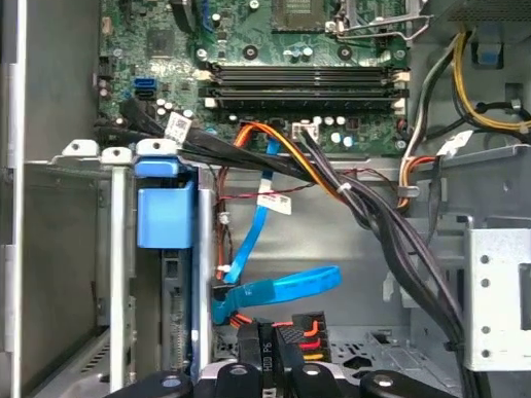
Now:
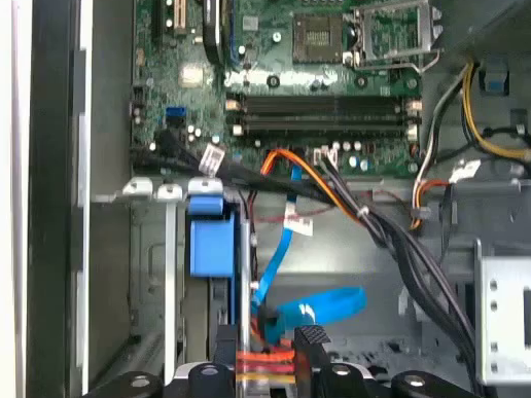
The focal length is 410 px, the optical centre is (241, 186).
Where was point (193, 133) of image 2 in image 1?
[163, 106]
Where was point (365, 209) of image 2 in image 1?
[347, 185]
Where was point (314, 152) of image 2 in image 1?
[293, 126]
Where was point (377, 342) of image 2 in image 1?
[362, 334]
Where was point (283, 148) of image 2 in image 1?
[260, 122]
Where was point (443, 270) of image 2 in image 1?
[431, 251]
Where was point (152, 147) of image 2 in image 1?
[119, 121]
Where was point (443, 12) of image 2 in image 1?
out of view
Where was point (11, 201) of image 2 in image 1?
out of view
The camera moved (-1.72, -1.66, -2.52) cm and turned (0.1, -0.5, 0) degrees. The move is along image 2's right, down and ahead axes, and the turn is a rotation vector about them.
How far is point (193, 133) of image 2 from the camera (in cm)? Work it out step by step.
Same point in image 1: (163, 106)
Lens distortion: small
Corrected for the turn = (163, 106) rotated by (-0.1, 0.5, 0) degrees = (167, 107)
Shift in x = 167 - 193 = -26 px
Pixels from centre = 167 - 241 = -74 px
Depth = (focal length * move right - pixels from centre * move ahead) / shift = (410 * (-1.72) - (-74) * (-2.52)) / (-26) = (-705.2 - 186.48) / (-26) = -891.68 / (-26) = 34.3 cm
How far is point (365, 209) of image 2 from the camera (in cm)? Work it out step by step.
Same point in image 1: (347, 185)
Lens distortion: small
Corrected for the turn = (347, 185) rotated by (-0.1, 0.5, 0) degrees = (351, 186)
Shift in y = 186 - 209 = -23 px
Pixels from centre = 186 - 186 = 0 px
Depth = (focal length * move down - pixels from centre * move ahead) / shift = (410 * (-1.66) - 0 * (-2.52)) / (-23) = (-680.6 - 0) / (-23) = -680.6 / (-23) = 29.6 cm
